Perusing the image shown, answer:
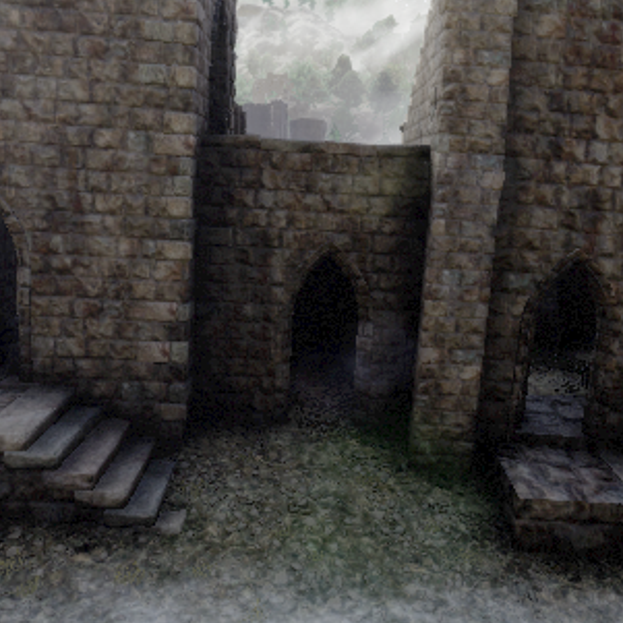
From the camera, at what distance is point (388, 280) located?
14.5 m

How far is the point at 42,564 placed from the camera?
11.2 metres

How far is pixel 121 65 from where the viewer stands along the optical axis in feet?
41.3

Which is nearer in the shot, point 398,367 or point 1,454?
point 1,454

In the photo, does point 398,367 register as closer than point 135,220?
No

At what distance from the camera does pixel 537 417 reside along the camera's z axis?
1567cm

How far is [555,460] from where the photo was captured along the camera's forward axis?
13613 mm

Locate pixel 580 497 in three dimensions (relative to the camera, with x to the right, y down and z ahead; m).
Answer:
(5.04, 3.42, 12.15)

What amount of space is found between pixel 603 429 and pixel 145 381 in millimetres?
9727

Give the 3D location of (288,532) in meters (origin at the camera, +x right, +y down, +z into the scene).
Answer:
(-0.33, 3.87, 12.16)

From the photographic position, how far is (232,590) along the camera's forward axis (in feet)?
36.2

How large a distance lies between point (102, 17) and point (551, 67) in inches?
343

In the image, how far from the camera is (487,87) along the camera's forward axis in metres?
12.4

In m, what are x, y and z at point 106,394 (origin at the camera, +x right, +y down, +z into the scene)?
(-4.05, 1.60, 14.01)

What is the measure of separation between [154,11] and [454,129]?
6.10 m

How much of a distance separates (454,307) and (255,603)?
646 cm

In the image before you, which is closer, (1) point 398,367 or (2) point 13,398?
(2) point 13,398

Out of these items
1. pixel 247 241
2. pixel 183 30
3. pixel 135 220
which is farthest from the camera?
pixel 247 241

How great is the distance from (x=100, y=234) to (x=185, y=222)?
1.66 m

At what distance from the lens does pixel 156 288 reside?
44.3 feet

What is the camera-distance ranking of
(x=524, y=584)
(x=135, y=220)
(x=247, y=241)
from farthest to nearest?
(x=247, y=241) > (x=135, y=220) > (x=524, y=584)

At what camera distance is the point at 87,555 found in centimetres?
1142

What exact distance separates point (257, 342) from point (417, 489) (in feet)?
15.1
